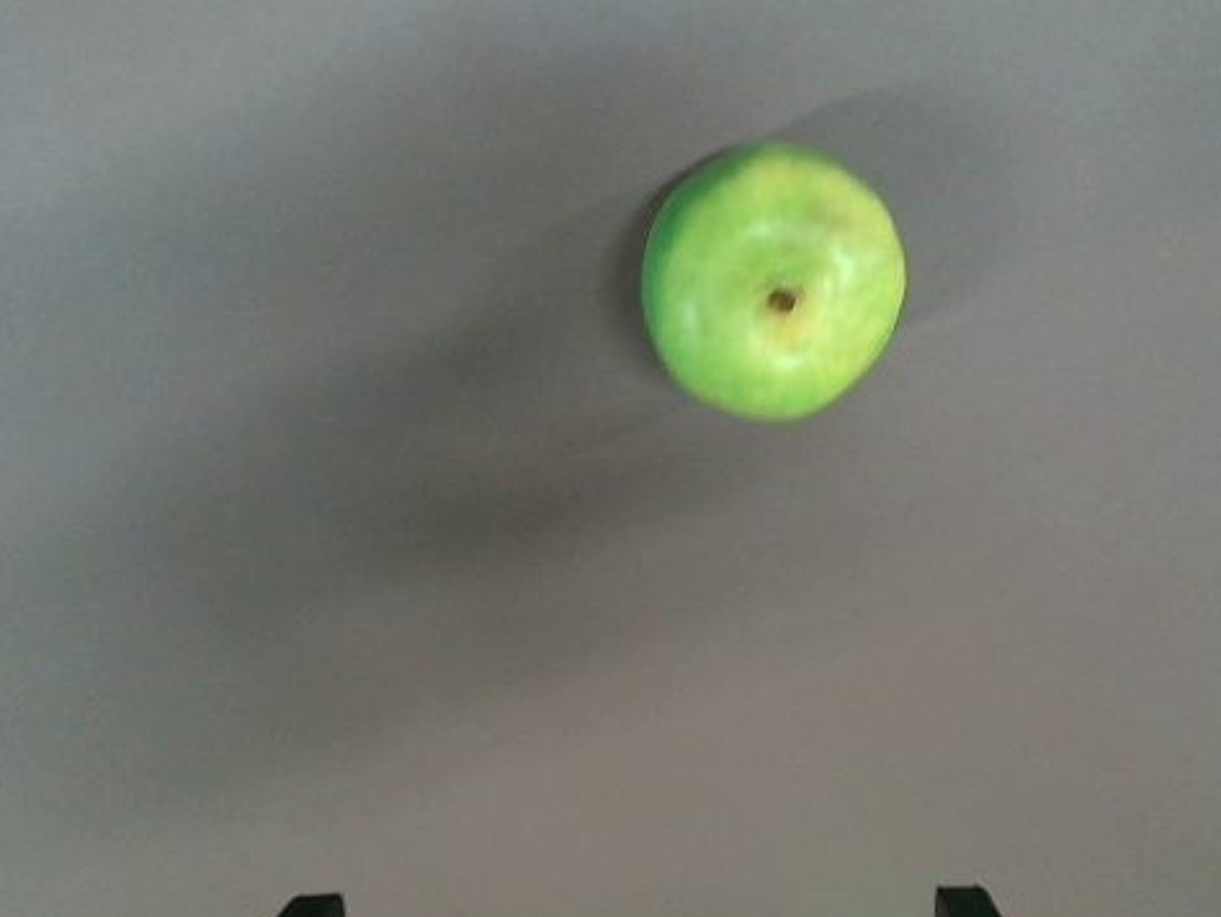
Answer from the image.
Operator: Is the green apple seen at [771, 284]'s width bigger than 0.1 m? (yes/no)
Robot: No
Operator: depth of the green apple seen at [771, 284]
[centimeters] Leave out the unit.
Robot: 28.4
